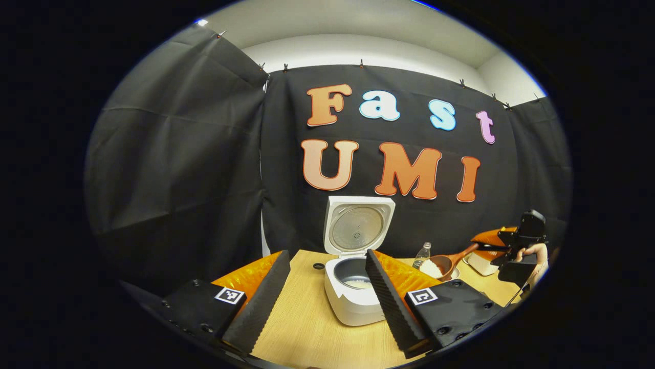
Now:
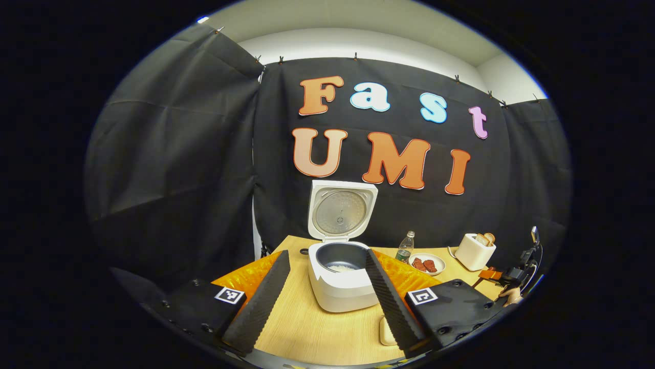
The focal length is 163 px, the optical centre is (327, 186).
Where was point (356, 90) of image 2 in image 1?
[365, 99]
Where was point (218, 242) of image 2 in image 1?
[227, 258]
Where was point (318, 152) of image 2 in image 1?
[328, 164]
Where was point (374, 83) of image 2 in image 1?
[382, 91]
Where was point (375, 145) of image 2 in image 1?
[387, 156]
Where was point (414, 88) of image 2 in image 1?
[422, 95]
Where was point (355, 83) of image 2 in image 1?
[364, 92]
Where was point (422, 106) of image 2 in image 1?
[432, 114]
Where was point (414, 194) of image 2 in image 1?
[427, 204]
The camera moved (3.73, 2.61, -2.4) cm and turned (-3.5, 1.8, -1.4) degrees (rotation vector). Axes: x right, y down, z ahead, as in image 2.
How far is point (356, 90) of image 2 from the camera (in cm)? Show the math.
Match in image 1: (365, 99)
Lens distortion: too large to triangulate
Estimated depth ~ 81.7 cm
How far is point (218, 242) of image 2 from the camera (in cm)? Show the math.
Match in image 1: (227, 258)
Lens distortion: too large to triangulate
Estimated depth ~ 70.8 cm
